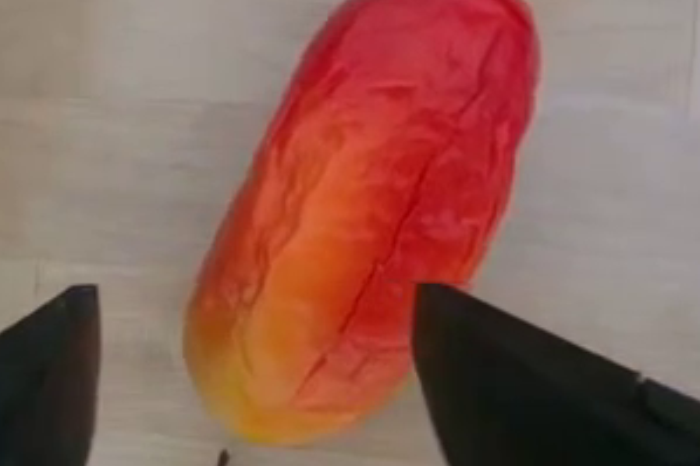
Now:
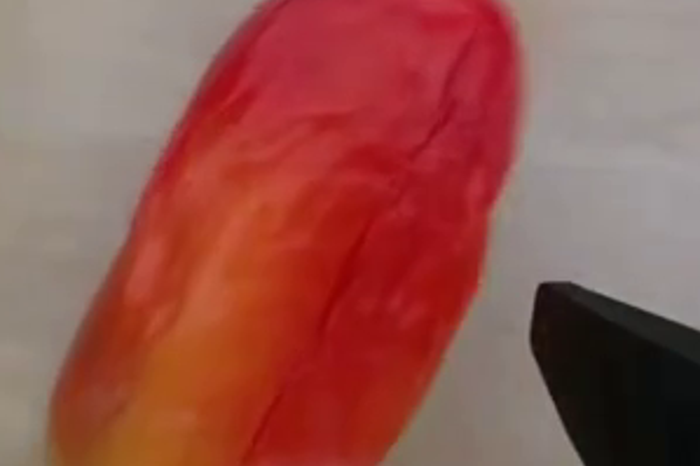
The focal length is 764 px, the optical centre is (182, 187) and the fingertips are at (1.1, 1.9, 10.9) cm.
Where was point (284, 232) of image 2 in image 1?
[368, 172]
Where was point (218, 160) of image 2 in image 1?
[319, 122]
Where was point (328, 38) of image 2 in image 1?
[396, 32]
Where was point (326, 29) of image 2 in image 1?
[394, 25]
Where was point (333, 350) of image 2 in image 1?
[404, 252]
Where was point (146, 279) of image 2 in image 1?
[268, 207]
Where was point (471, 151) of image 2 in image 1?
[500, 111]
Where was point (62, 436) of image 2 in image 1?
[201, 326]
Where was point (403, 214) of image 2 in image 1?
[452, 157]
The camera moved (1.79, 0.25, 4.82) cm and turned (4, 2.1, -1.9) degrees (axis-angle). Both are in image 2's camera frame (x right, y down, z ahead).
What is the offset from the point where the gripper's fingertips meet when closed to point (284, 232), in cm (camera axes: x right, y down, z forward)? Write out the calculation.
Match in image 1: (368, 172)
Lens distortion: small
Corrected for the turn = (368, 172) rotated by (-4, -2.1, 1.9) degrees = (338, 231)
Disparity in x = 338 - 284 = 54 px
Pixels from centre = 338 - 182 = 156 px
Depth = (focal length · move right - pixels from centre · move ahead) / disparity = (764 · 1.79 - 156 · 4.82) / 54 = (1367.56 - 751.92) / 54 = 615.64 / 54 = 11.4 cm
Right of the camera = (x - centre x) · depth / focal length = (284 - 182) · 11.4 / 764 = 1.5 cm
Down from the camera = (y - centre y) · depth / focal length = (232 - 187) · 11.4 / 764 = 0.7 cm
From the fingertips = (right, down, depth) - fingertips = (1.5, 0.7, 11.4) - (1.1, 1.9, 10.9) = (0.4, -1.2, 0.5) cm
Would the fingertips close on that exact spot? maybe
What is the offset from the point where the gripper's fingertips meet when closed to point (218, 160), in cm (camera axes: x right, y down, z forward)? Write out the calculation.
Match in image 1: (319, 122)
Lens distortion: small
Corrected for the turn = (319, 122) rotated by (-4, -2.1, 1.9) degrees = (291, 180)
Disparity in x = 291 - 218 = 73 px
Pixels from centre = 291 - 182 = 109 px
Depth = (focal length · move right - pixels from centre · move ahead) / disparity = (764 · 1.79 - 109 · 4.82) / 73 = (1367.56 - 525.38) / 73 = 842.18 / 73 = 11.5 cm
Right of the camera = (x - centre x) · depth / focal length = (218 - 182) · 11.5 / 764 = 0.5 cm
Down from the camera = (y - centre y) · depth / focal length = (160 - 187) · 11.5 / 764 = -0.4 cm
From the fingertips = (right, down, depth) - fingertips = (0.5, -0.4, 11.5) - (1.1, 1.9, 10.9) = (-0.6, -2.3, 0.6) cm
Would the fingertips close on that exact spot? no
